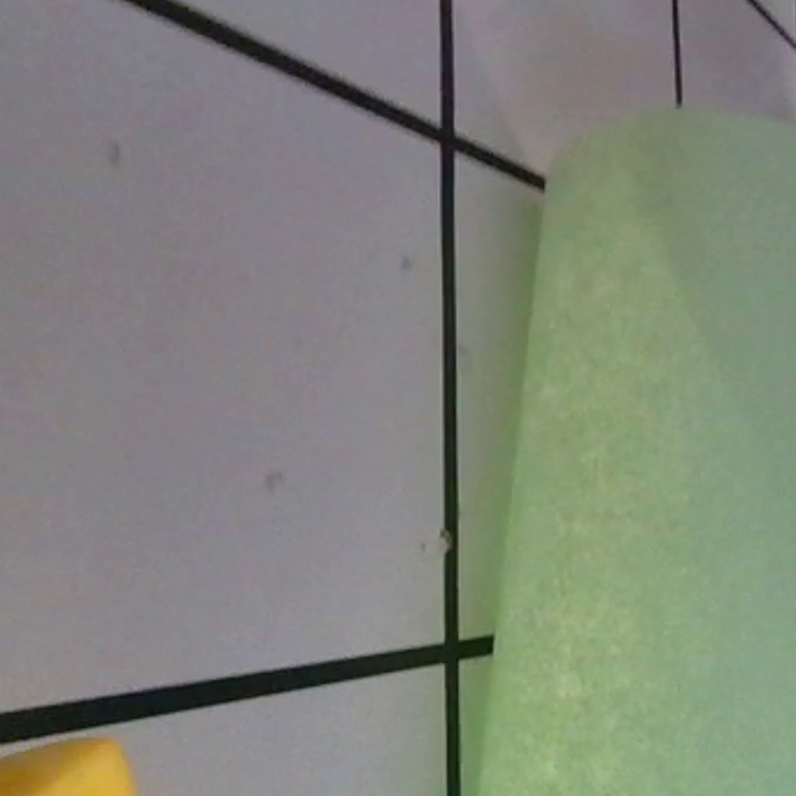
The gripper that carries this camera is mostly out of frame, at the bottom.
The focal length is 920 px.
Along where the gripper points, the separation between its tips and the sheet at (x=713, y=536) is 81 millimeters.
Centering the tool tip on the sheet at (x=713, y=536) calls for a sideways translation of 38 millimeters to the right.
